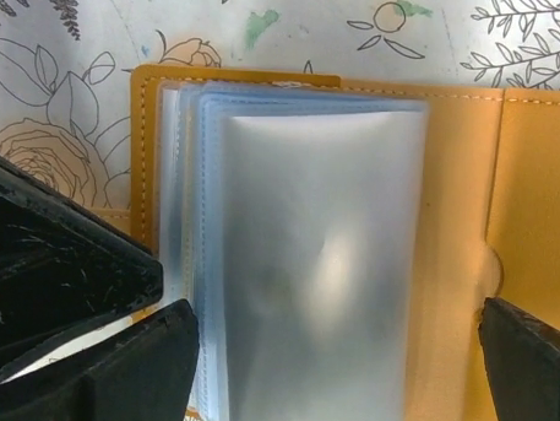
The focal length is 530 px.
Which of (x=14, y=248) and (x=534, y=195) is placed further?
(x=534, y=195)

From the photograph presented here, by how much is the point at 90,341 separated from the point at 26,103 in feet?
0.233

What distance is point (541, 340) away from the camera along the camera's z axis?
0.331ft

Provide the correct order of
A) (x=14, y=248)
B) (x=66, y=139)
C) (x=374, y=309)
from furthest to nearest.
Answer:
(x=66, y=139) > (x=374, y=309) > (x=14, y=248)

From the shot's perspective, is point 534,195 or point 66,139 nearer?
point 534,195

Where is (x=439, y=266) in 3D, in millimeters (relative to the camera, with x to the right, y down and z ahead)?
(46, 16, 148)

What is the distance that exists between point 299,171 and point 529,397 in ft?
0.236

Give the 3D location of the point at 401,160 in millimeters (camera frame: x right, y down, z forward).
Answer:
(31, -13, 133)

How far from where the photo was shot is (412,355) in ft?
0.501

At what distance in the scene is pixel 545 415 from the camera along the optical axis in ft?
0.311

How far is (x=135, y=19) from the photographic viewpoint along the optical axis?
6.12 inches

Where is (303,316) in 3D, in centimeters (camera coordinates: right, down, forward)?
(0.6, 2.6, 13.1)

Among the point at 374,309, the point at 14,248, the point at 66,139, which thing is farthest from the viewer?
the point at 66,139

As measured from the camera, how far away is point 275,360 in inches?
5.16

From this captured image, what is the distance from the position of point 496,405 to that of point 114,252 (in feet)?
0.335

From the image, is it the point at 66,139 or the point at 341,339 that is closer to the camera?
the point at 341,339

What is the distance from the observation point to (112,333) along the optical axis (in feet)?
0.527

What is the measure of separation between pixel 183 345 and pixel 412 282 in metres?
0.066

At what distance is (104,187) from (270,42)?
6.4 centimetres

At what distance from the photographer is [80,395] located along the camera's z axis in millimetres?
87

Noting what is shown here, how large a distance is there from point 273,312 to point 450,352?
58 millimetres

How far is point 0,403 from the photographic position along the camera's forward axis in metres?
0.081

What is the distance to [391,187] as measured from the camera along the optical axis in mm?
133
